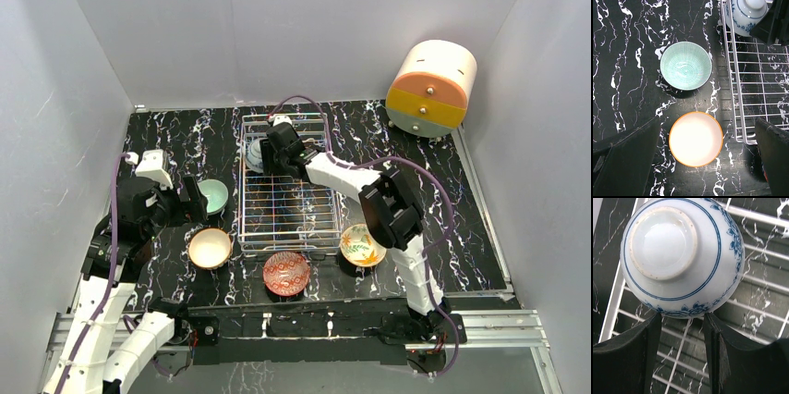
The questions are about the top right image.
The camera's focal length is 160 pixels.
Given the gripper's current pointing direction, how far ahead of the fingertips is the mint bowl at (686, 65)? (Unit: meters)
Answer:
0.229
How far is the cream bowl at (696, 139) from my fingertips? (Unit: meters)
Answer:
0.223
For alignment with the mint bowl at (686, 65), what lateral step should the arm take? (Unit: meters)
Answer:
left by 0.055
